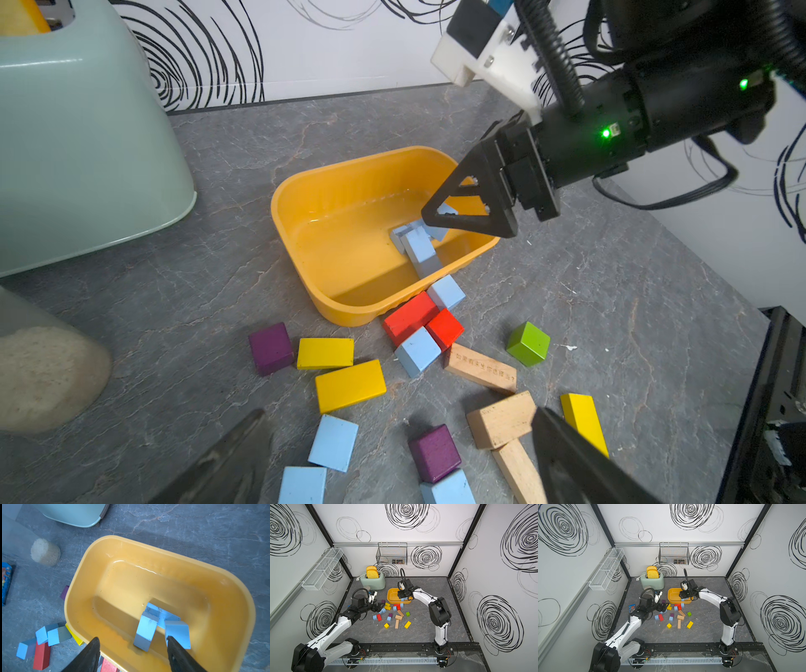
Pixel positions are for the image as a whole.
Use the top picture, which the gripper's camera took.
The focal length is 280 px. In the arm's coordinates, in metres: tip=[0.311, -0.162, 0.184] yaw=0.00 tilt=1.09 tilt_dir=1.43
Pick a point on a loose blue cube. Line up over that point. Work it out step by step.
Loose blue cube: at (334, 443)
Spot straight below the gripper: (349, 441)
Offset right in the image: about -0.011 m
Offset up in the image: about -0.002 m
Image right, in the arm's axes = (cos(yaw), sin(yaw)) = (cos(0.00), sin(0.00)) = (1.000, 0.000)
Image up, in the arm's axes = (-sin(yaw), cos(yaw)) = (0.000, 1.000)
Move = offset right * image right + offset up * image up = -0.011 * (1.000, 0.000) + (-0.002) * (0.000, 1.000) = (-0.011, -0.002) m
Goal = tip + move = (0.311, -0.162) + (-0.011, -0.002) = (0.300, -0.164) m
Length of the move = sqrt((-0.011)^2 + (-0.002)^2) = 0.011 m
Lined up already (within 0.02 m)? 0.011 < 0.02, so yes
